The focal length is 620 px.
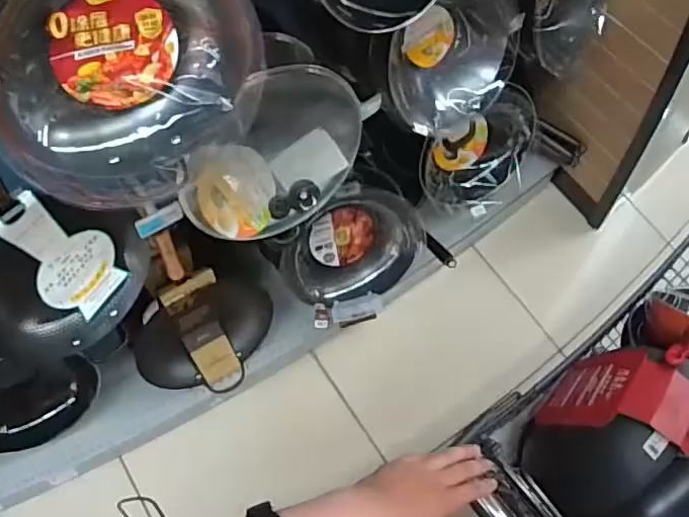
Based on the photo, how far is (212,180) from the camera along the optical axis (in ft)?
3.487

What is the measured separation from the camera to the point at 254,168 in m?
1.114

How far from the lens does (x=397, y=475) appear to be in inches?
21.90

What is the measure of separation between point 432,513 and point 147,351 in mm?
910

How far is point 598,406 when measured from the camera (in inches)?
35.47

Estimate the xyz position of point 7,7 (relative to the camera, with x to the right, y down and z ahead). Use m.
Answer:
(-0.380, -0.290, 0.598)

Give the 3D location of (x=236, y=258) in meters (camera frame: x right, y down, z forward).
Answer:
(-0.246, 0.000, 1.411)

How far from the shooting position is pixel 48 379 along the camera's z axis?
4.018 ft

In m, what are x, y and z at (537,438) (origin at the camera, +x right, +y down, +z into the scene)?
(0.324, 0.290, 0.949)

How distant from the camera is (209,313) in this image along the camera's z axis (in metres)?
1.386

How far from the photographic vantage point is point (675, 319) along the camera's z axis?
1130 millimetres

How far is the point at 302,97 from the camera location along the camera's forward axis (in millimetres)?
946

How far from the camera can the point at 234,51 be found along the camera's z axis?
691mm
